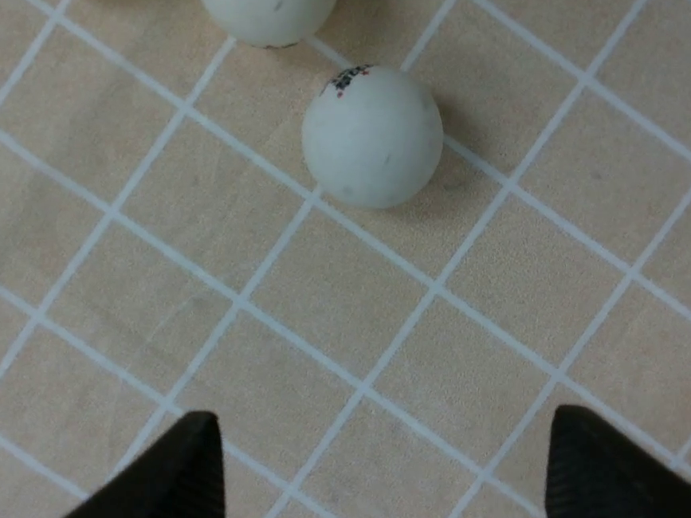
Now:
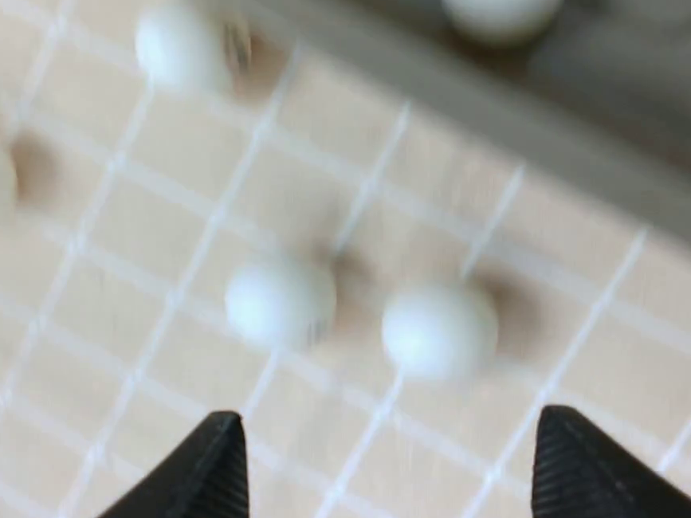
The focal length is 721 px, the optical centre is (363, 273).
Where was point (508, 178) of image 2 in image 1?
out of view
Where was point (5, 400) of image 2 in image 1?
out of view
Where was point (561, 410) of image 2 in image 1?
on the gripper
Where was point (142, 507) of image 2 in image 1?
on the gripper
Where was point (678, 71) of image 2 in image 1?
out of view
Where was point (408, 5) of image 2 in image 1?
out of view
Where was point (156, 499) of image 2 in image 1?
on the gripper
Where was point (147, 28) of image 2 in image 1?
out of view
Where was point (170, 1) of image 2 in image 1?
out of view
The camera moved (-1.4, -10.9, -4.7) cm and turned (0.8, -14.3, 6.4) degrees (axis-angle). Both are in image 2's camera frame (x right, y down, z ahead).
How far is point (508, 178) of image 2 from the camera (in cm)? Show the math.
Match in image 1: out of view, so can't triangulate
Depth by eye: about 25.9 cm
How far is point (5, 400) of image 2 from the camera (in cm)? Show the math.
Match in image 1: out of view, so can't triangulate
Depth by eye: about 31.0 cm
